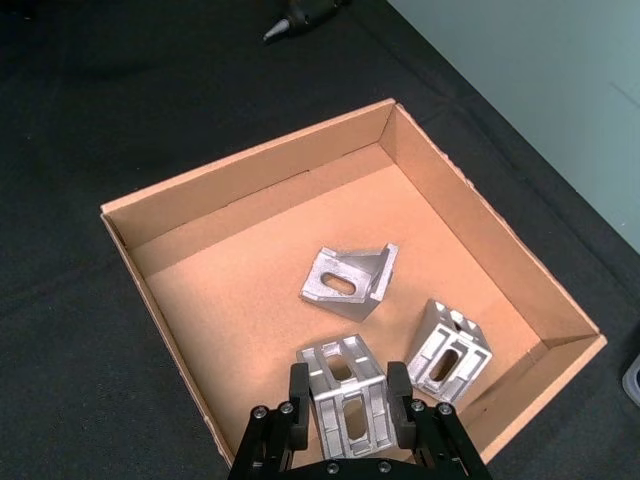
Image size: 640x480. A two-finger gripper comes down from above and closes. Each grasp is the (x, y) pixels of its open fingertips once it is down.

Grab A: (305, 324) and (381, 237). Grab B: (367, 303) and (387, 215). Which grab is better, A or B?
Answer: A

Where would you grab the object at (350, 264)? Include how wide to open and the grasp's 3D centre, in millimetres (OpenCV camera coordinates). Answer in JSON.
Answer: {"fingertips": [[340, 334], [367, 241]], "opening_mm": 63, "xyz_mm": [21, 26, 232]}

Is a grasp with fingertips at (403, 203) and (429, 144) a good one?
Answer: Yes

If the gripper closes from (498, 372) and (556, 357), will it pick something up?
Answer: No

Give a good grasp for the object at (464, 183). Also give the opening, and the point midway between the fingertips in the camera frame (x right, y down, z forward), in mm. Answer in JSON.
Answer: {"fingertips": [[238, 150], [283, 208]], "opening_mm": 54, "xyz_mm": [-39, -41, 260]}

